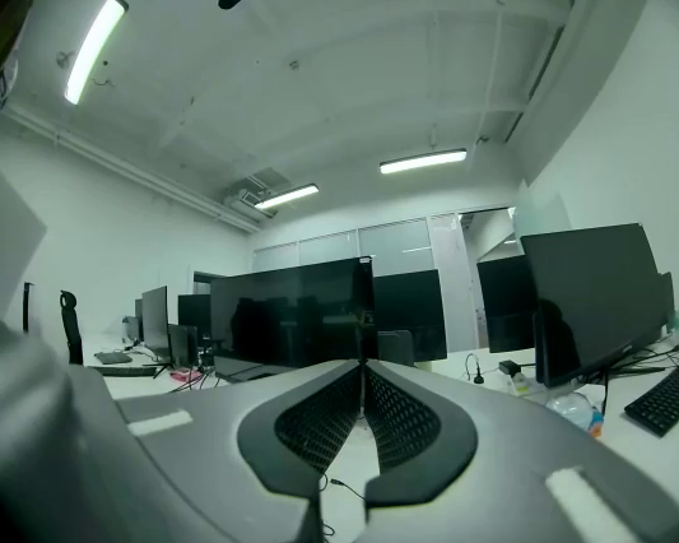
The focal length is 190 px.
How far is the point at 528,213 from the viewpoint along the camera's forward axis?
1772mm

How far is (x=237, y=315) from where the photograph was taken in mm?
582

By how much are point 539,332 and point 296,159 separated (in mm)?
3623

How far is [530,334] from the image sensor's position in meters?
0.49

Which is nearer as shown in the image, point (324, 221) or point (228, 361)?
point (228, 361)

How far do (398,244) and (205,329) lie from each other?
101.36 inches

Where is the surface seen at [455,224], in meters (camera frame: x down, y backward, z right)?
(-0.706, -2.534, 1.725)

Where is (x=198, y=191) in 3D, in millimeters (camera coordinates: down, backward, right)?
(-1347, -2882, -2479)

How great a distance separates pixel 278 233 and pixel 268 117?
209.4 centimetres

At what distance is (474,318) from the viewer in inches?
89.76

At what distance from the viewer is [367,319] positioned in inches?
16.57

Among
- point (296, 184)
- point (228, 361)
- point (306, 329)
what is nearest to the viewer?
point (306, 329)

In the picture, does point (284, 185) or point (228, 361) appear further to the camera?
point (284, 185)

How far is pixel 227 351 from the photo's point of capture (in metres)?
0.59

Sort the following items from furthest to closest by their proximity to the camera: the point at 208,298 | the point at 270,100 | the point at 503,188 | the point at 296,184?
the point at 296,184 → the point at 503,188 → the point at 270,100 → the point at 208,298

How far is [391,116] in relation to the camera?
6.684 ft

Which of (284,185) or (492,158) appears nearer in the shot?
(492,158)

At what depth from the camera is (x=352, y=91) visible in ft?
5.92

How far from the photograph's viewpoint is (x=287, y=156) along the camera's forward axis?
8.769ft

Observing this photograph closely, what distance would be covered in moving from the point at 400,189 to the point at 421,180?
0.37m

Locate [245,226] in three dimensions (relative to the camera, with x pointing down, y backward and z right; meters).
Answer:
(-0.905, -3.747, -1.928)

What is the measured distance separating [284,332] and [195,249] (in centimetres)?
347.1

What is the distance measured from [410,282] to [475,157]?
3273mm
